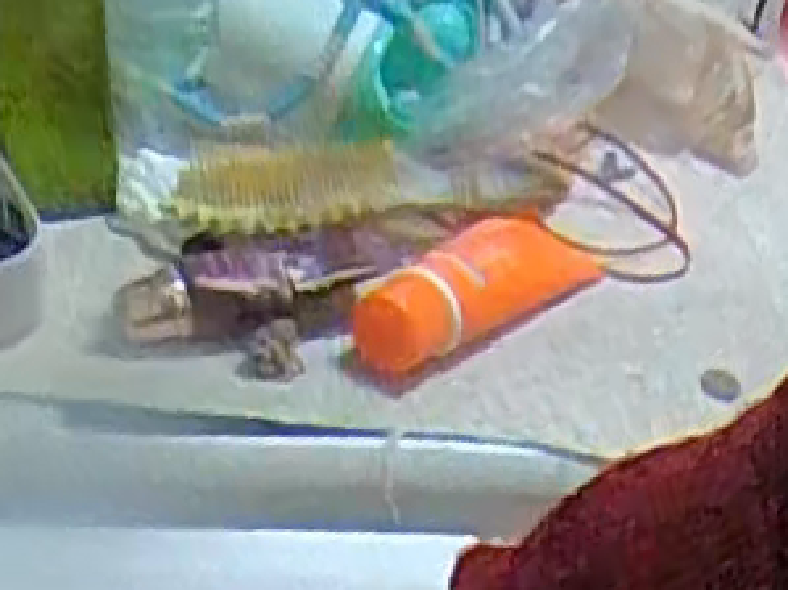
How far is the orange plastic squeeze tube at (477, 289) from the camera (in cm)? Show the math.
Endpoints: (361, 367), (586, 253)
True span ≈ 11.3 cm
Apparent span = √((586 - 361)² + (367 - 253)²) = 252 px
Focal length ≈ 1480 px
Depth = focal length × true span / apparent span = 1480 × 11.3 / 252 = 66.4 cm
